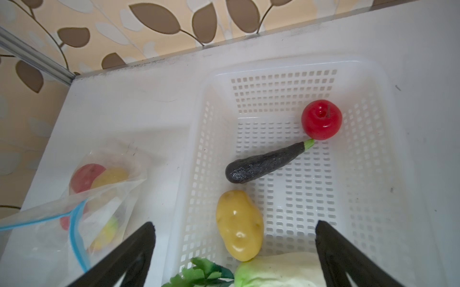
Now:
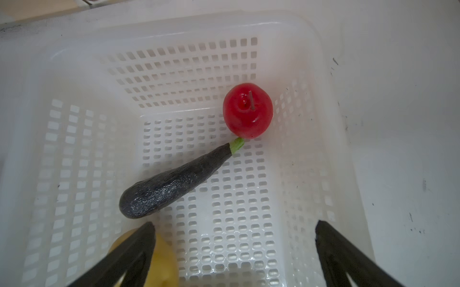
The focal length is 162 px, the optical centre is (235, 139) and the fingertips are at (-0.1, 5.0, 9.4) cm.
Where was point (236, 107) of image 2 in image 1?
[314, 115]
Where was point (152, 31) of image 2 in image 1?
[266, 65]
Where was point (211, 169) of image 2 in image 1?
[290, 158]
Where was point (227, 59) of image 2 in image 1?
[311, 82]
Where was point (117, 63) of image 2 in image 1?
[235, 84]
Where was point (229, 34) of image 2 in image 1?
[318, 67]
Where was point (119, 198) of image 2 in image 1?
[225, 167]
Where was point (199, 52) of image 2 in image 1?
[293, 78]
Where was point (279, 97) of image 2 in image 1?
[348, 111]
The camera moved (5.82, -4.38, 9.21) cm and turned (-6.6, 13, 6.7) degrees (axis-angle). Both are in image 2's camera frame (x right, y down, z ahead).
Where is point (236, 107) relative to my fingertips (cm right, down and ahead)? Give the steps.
In image 1: (314, 115)
Lens distortion: small
Corrected for the turn = (314, 115) rotated by (6.6, -13, -6.7) degrees = (270, 92)
Shift in x = 270 - 236 = 34 px
Pixels from centre = 270 - 235 = 35 px
Depth = (focal length · move right - pixels from centre · move ahead) / shift = (162 · 5.82 - 35 · 9.21) / 34 = (942.84 - 322.35) / 34 = 620.49 / 34 = 18.2 cm
Right of the camera ≈ 0.1 cm
Down from the camera ≈ -3.4 cm
Offset = (right, down, depth) - fingertips = (0.1, -3.4, 18.2) - (-0.1, 5.0, 9.4) = (0.2, -8.4, 8.8) cm
Between the fingers? no
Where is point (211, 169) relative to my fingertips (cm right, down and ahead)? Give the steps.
In image 1: (290, 158)
Lens distortion: small
Corrected for the turn = (290, 158) rotated by (6.6, -13, -6.7) degrees = (252, 135)
Shift in x = 252 - 211 = 41 px
Pixels from centre = 252 - 235 = 17 px
Depth = (focal length · move right - pixels from centre · move ahead) / shift = (162 · 5.82 - 17 · 9.21) / 41 = (942.84 - 156.57) / 41 = 786.27 / 41 = 19.2 cm
Right of the camera ≈ -2.9 cm
Down from the camera ≈ 3.4 cm
Offset = (right, down, depth) - fingertips = (-2.9, 3.4, 19.2) - (-0.1, 5.0, 9.4) = (-2.8, -1.6, 9.8) cm
Between the fingers? no
